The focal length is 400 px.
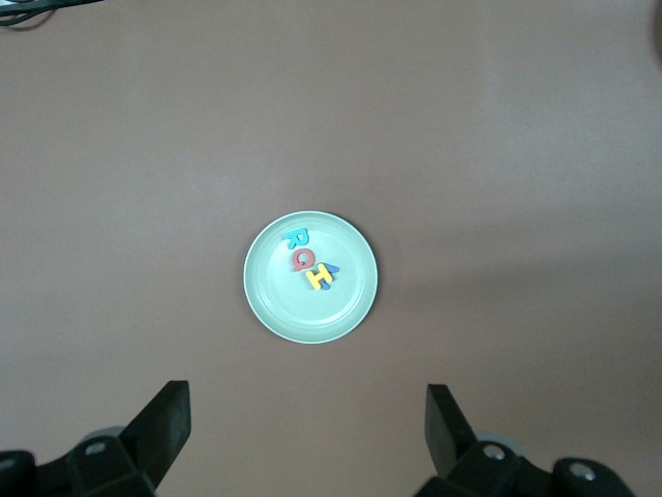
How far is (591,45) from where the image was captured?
581mm

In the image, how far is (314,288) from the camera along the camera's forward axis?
61.3cm

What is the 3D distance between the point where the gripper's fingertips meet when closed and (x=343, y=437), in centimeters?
53.7

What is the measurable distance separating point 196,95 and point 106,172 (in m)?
0.183

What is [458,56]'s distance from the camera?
23.06 inches

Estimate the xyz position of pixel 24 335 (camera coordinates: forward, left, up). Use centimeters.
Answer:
(64.0, 49.9, -13.4)

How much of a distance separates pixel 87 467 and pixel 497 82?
0.651m

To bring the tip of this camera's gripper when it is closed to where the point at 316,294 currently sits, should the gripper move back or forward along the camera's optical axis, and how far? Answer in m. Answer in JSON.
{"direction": "forward", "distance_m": 0.454}

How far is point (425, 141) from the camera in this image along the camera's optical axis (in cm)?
59.8

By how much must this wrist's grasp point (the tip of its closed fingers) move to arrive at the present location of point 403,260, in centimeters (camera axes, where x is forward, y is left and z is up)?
(45.2, -11.7, 5.1)

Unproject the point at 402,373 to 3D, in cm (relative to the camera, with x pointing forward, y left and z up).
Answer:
(63.3, -10.9, -19.0)

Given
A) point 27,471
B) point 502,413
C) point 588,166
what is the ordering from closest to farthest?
point 27,471 → point 588,166 → point 502,413

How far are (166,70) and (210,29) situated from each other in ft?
0.296

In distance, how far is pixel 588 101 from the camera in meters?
0.588

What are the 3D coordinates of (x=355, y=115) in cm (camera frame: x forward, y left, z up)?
(59.7, -3.1, 20.5)

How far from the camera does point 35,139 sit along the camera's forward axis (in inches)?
24.01

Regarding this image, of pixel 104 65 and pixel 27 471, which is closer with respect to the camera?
pixel 27 471

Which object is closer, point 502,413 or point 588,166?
point 588,166

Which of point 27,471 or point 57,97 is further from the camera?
point 57,97

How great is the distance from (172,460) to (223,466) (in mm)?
608

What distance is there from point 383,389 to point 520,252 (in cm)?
30.3

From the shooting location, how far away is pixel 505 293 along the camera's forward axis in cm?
61.8

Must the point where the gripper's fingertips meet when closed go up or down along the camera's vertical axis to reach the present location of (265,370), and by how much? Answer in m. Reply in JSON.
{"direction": "down", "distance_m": 0.124}

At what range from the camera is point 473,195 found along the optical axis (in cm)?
60.4

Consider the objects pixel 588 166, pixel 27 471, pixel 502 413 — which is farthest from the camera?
pixel 502 413

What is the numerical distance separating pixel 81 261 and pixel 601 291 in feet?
2.669

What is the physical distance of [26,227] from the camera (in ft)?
2.044
